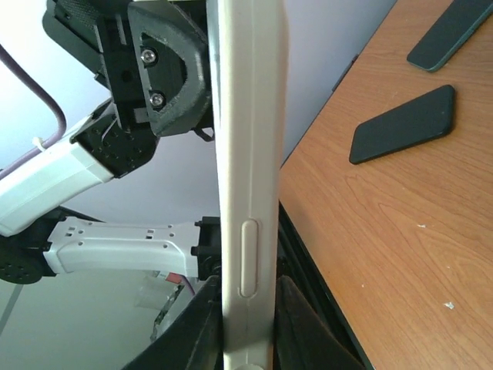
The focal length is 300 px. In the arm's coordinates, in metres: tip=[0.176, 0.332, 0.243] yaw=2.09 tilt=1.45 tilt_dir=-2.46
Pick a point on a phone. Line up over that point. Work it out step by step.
Phone: at (420, 121)
Spot straight below the gripper: right of the image
Gap right in the image ≈ 0.048 m (measured in the arm's xy plane; from this camera angle, the point appears left of the landing spot)
Gap up in the image ≈ 0.274 m
Image right, in the arm's axes = (cos(yaw), sin(yaw)) = (cos(2.09), sin(2.09)) = (-0.496, 0.868)
Image up, in the arm's axes = (-sin(yaw), cos(yaw)) = (-0.868, -0.496)
Move = gap right × image right + gap up × image up = 0.048 × (-0.496, 0.868) + 0.274 × (-0.868, -0.496) = (-0.262, -0.094) m
Goal = tip + move = (0.176, 0.332) + (-0.262, -0.094) = (-0.086, 0.238) m
Distance to move = √((-0.262)² + (-0.094)²) = 0.278 m
Lined up to begin with (within 0.02 m)? 0.278 ≥ 0.02, so no
